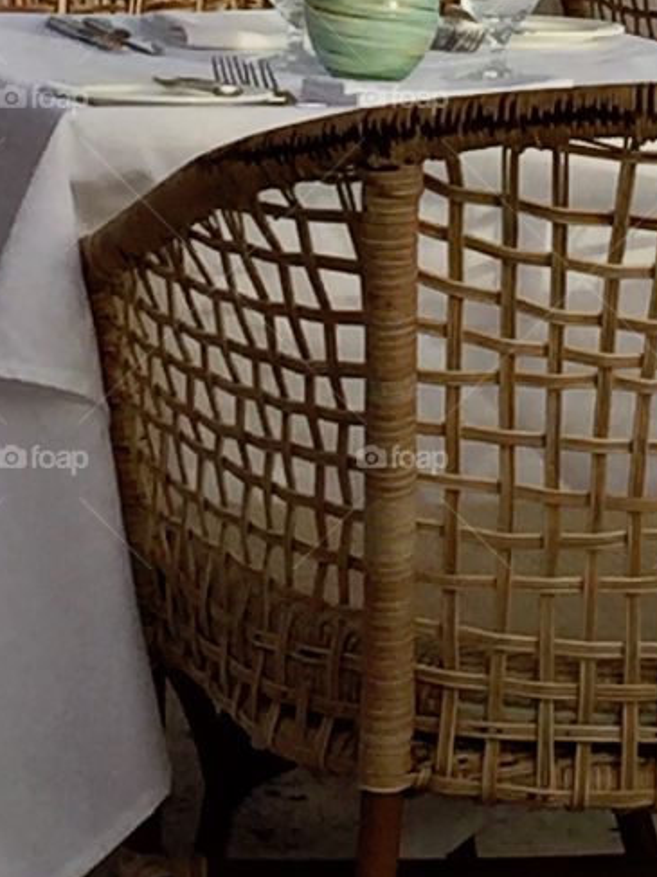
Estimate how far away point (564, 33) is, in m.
2.88
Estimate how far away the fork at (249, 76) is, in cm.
261.9
